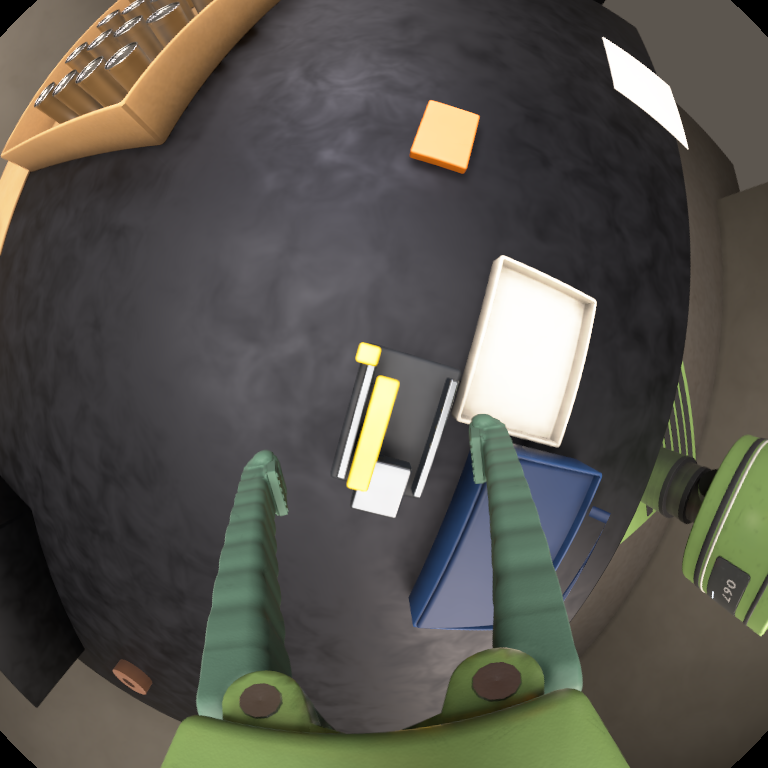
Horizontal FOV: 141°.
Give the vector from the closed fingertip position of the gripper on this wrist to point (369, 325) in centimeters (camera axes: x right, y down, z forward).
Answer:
(-0.7, -10.9, 5.4)

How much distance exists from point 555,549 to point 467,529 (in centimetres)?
12.5

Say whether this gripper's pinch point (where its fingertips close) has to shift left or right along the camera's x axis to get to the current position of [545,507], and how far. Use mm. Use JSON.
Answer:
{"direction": "right", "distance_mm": 162}

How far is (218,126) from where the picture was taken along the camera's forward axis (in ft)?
0.811

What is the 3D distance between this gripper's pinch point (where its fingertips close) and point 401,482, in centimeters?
4.0

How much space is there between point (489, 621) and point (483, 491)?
0.621 feet

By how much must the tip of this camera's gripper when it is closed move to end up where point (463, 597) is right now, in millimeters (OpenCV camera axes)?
(88, 162, 33)

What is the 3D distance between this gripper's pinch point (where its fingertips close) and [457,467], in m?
0.111

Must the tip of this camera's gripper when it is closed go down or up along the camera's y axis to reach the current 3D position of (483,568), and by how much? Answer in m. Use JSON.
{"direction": "down", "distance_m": 0.124}

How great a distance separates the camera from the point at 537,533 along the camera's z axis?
0.274ft

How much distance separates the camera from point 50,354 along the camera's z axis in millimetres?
264

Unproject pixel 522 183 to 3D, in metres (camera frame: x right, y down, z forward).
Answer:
(0.152, -0.221, 0.270)

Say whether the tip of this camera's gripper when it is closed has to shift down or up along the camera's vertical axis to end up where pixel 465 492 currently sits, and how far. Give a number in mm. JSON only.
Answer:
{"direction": "down", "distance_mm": 45}

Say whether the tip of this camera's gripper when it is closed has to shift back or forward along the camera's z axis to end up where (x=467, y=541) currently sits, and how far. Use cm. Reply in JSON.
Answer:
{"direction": "forward", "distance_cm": 2.2}

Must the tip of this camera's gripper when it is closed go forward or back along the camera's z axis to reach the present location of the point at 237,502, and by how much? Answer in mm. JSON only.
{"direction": "back", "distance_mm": 81}

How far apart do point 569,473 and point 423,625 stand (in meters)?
0.218

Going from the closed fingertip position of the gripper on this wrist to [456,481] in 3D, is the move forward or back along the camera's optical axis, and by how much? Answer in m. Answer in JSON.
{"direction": "forward", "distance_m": 0.073}

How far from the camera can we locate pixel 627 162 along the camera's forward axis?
10.55 inches

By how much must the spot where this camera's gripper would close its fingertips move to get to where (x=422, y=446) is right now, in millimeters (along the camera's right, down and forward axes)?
(41, 1, 51)

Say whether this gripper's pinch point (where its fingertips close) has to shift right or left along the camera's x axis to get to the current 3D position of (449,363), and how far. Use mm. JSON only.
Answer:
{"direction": "right", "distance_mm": 68}
